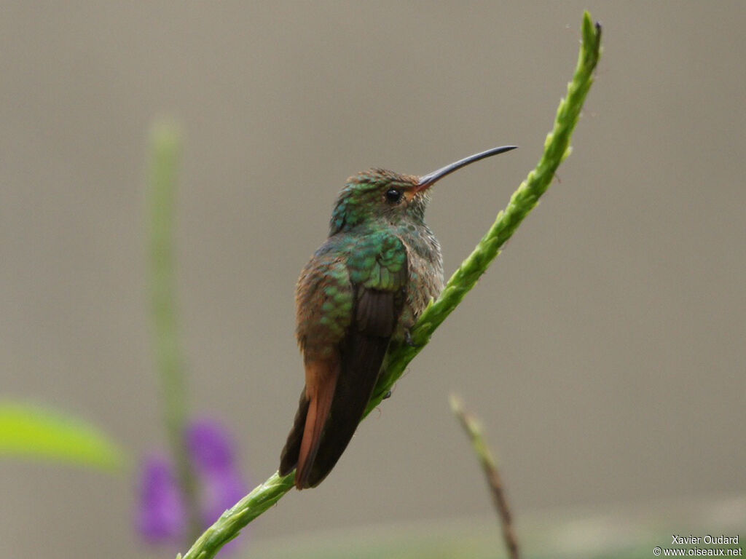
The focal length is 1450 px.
Which is nearer to us in this shot, the hummingbird @ (360, 306) or the green plant stem @ (166, 306)?
A) the green plant stem
B) the hummingbird
Answer: B)
Which is nearer to us in this shot, the point at (356, 291) or the point at (202, 458)?
A) the point at (356, 291)
B) the point at (202, 458)
Answer: A)
camera to the point at (347, 328) distance pls
A) 25.8 cm
B) 11.8 cm
C) 121.9 cm
D) 56.0 cm
Answer: A)
Estimate how far from the lens the point at (390, 303) is.
A) 112.1 cm
B) 25.7 cm
C) 53.6 cm
Answer: B)
